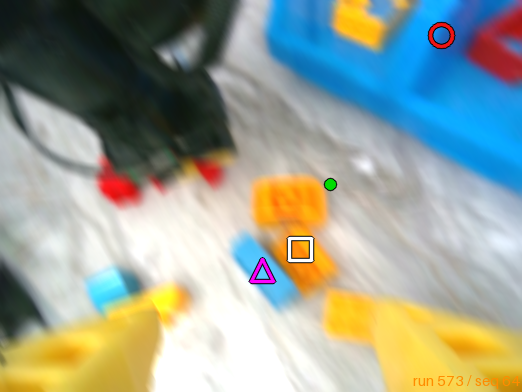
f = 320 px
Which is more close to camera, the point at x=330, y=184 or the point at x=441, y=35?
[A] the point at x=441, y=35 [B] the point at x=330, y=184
[A] the point at x=441, y=35
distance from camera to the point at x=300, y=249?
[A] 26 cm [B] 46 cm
[A] 26 cm
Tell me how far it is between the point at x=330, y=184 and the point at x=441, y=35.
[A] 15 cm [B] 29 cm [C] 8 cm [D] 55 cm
[A] 15 cm
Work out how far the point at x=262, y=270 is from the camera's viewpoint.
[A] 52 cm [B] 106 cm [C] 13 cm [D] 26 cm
[D] 26 cm
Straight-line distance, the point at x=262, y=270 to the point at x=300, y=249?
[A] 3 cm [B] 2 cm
[A] 3 cm
